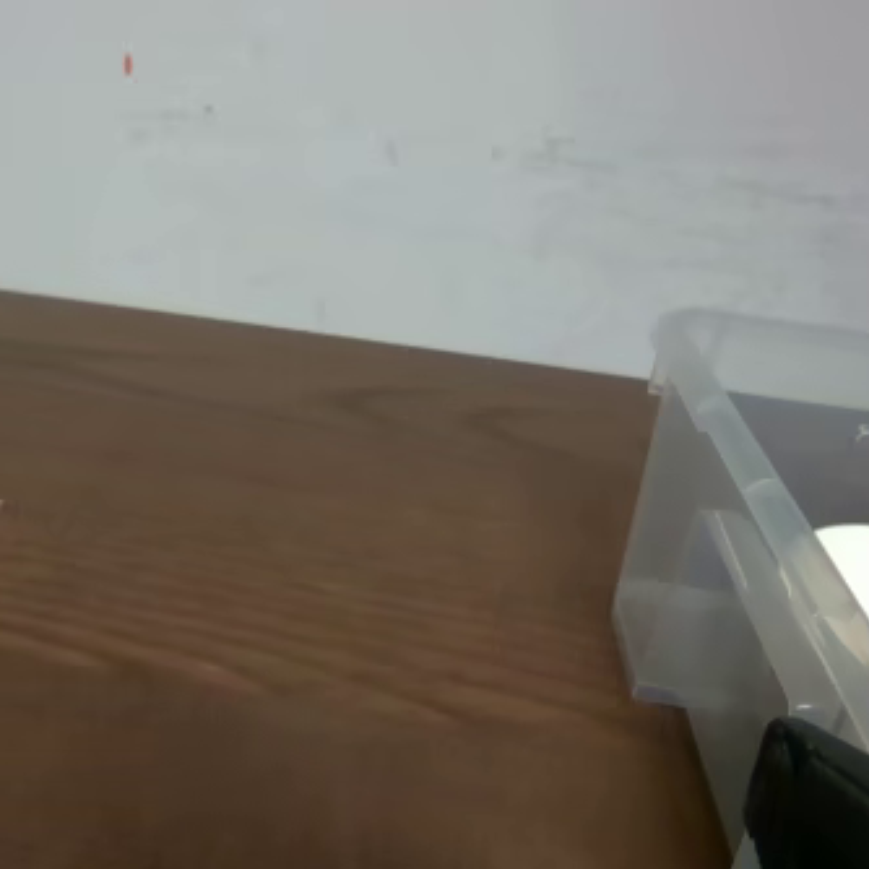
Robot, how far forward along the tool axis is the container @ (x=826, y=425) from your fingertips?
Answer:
26.1 centimetres.
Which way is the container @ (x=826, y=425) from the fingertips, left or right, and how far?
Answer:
Right 21.3 centimetres.
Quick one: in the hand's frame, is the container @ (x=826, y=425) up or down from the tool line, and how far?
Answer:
Down 6.9 centimetres.
